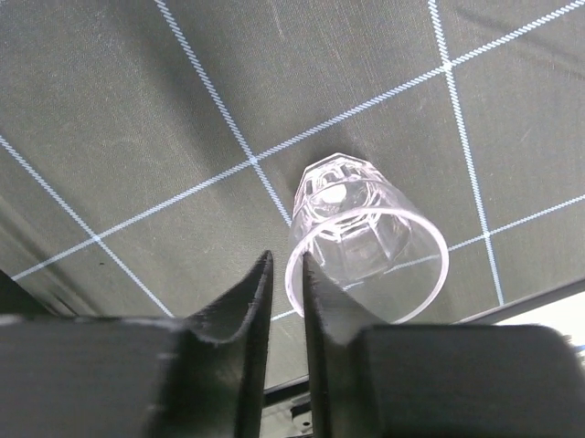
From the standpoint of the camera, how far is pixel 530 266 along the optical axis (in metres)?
0.24

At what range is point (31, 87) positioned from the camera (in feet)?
0.54

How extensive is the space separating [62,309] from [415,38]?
10.30 inches

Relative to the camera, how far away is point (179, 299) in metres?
0.23

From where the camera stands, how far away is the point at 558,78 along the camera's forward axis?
17.4 cm

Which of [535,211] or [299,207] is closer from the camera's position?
[299,207]

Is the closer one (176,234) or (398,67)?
(398,67)

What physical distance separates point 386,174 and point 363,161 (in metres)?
0.02

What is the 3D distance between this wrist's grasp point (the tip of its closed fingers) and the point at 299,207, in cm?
4.2

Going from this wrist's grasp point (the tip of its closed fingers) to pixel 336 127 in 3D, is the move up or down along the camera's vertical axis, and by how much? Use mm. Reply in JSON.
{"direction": "up", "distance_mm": 64}

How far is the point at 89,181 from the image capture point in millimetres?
189

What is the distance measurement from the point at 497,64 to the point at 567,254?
0.14 meters

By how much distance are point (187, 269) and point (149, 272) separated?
0.078 feet

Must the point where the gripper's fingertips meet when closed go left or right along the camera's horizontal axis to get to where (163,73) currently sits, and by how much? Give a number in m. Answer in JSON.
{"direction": "left", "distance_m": 0.057}

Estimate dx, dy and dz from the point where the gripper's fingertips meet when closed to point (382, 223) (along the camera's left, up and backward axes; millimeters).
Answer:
(-50, 16, -42)

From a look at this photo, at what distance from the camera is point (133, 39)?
15.6 centimetres

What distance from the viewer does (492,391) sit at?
30 mm

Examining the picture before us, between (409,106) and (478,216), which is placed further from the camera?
(478,216)

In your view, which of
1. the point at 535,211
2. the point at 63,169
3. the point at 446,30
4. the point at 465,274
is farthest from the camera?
the point at 465,274

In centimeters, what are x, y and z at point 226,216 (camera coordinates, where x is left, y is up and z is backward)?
(3.9, 0.1, -20.5)

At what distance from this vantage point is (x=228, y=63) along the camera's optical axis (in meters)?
0.16

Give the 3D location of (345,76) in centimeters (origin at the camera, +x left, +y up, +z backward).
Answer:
(-2.5, 6.8, -16.9)

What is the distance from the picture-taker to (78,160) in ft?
0.60

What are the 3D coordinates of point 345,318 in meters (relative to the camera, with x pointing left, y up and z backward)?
(-0.012, -0.023, -0.082)

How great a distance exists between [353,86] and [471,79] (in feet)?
0.19

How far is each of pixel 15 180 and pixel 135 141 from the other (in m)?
0.07

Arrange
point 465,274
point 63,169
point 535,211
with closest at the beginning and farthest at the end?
1. point 63,169
2. point 535,211
3. point 465,274
